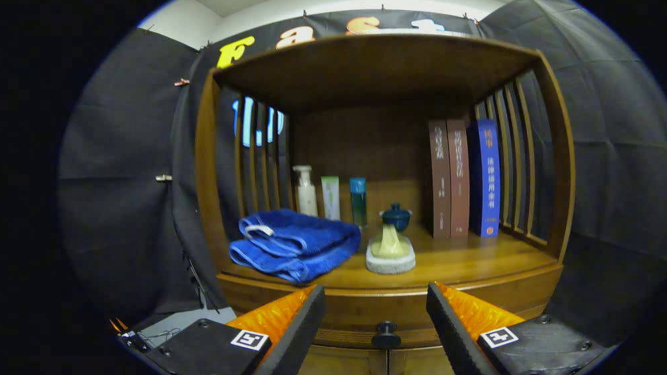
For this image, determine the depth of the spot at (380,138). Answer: 56.0 cm
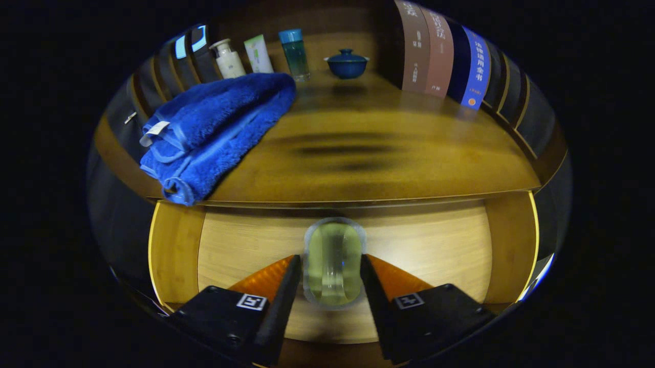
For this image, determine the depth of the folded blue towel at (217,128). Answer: 10.4 cm
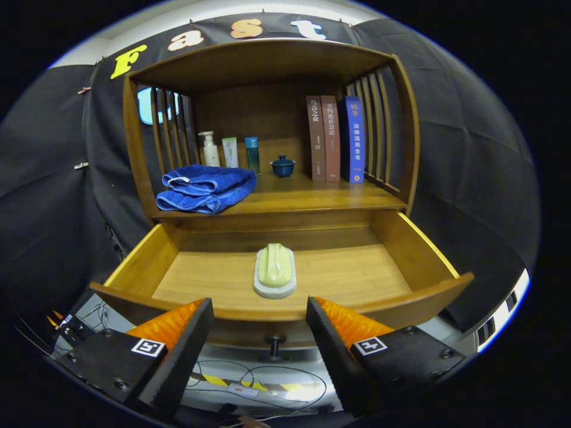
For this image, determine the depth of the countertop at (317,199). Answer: 38.4 cm
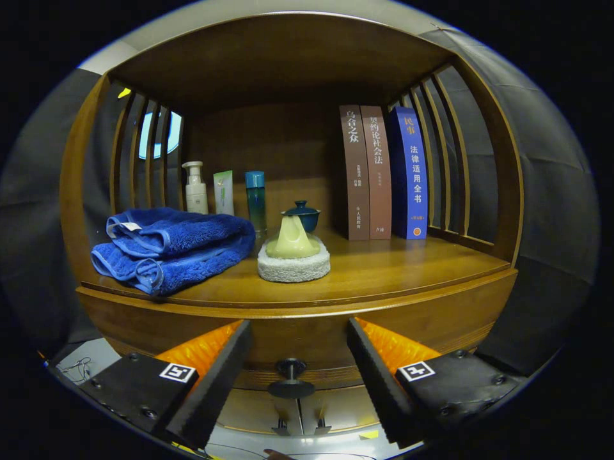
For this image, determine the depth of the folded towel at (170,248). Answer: 16.3 cm
